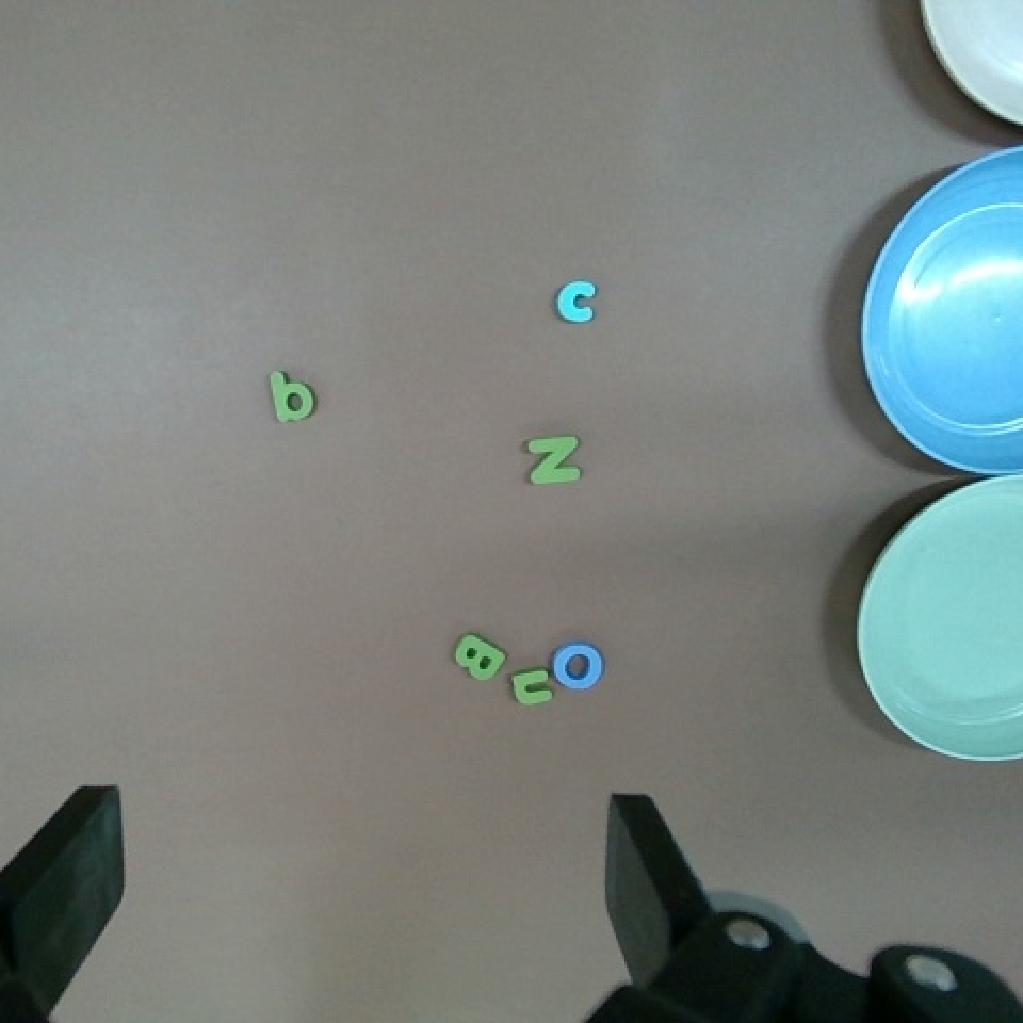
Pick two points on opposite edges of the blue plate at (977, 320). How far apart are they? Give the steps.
True span ≈ 19.0 cm
Opposite edges: (978, 160), (978, 472)
Span in the image = 472 - 160 = 312 px
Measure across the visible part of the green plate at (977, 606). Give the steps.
True span ≈ 19.1 cm
Opposite edges: (975, 484), (975, 759)
Span in the image = 759 - 484 = 275 px
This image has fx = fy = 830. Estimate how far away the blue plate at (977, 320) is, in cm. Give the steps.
Depth = focal length * true span / span in the image = 830 * 19.0 / 312 = 50.5 cm
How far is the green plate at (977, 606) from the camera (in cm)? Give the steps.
Depth = focal length * true span / span in the image = 830 * 19.1 / 275 = 57.6 cm
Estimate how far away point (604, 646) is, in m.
0.57
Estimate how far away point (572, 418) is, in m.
0.55
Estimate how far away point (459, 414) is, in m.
0.55
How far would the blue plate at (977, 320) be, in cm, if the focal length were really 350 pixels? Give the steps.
Depth = focal length * true span / span in the image = 350 * 19.0 / 312 = 21.3 cm
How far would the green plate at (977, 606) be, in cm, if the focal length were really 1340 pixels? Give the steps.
Depth = focal length * true span / span in the image = 1340 * 19.1 / 275 = 93.1 cm
